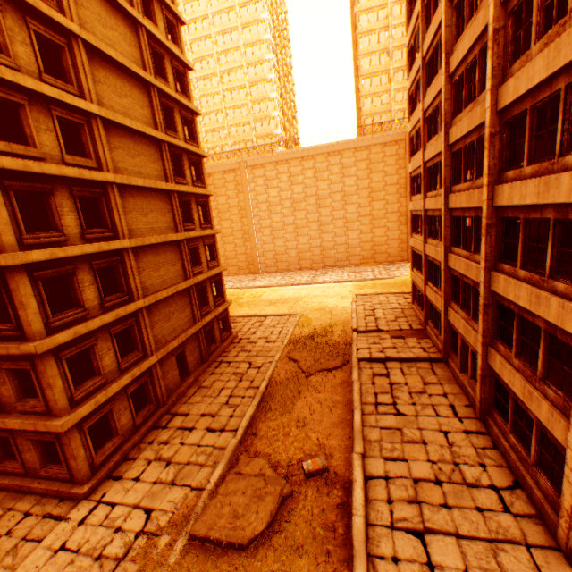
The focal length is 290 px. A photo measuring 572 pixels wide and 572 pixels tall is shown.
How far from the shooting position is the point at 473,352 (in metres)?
13.2

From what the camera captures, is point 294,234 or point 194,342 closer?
point 194,342

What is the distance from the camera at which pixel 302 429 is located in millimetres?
13367

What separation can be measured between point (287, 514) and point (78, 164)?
15.5m

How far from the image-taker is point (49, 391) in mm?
10602

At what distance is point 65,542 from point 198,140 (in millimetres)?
23420

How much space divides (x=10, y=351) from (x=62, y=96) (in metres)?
9.87

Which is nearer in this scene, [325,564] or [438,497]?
[325,564]

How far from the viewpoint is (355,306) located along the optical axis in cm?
2828

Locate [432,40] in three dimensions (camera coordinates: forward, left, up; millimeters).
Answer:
(15695, -8019, 13464)

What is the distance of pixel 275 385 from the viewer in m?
17.6

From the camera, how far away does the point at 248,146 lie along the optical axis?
178 feet

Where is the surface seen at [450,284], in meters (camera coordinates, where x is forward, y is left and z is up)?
(15.52, -8.95, 0.07)

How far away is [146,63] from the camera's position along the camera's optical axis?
16531mm

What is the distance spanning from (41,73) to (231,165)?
37.3 metres

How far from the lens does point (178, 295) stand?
18.4 metres

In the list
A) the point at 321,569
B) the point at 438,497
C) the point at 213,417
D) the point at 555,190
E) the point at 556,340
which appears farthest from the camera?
the point at 213,417

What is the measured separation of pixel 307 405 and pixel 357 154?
127 ft

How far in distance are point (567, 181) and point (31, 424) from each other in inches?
718

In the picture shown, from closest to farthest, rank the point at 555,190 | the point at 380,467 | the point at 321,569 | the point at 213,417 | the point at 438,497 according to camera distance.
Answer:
the point at 555,190 < the point at 321,569 < the point at 438,497 < the point at 380,467 < the point at 213,417

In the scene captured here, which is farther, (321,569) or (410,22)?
(410,22)

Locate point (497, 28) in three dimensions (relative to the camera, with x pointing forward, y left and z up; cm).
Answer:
(894, -661, 806)

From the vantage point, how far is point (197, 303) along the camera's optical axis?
65.5 ft
